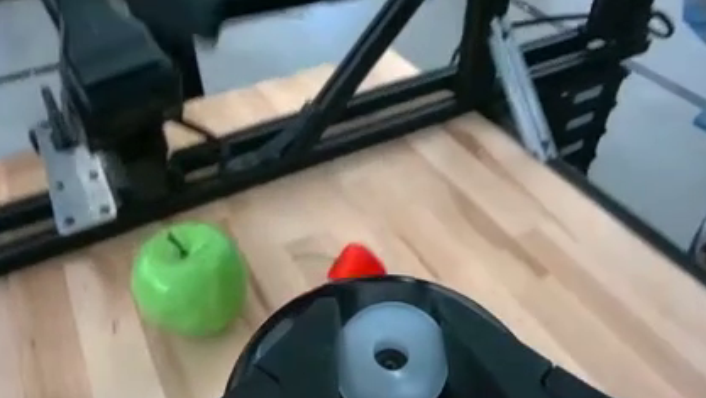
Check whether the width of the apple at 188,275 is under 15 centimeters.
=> Yes
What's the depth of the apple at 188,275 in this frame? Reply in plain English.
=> The apple at 188,275 lies at roughly 36.9 centimeters from the camera.
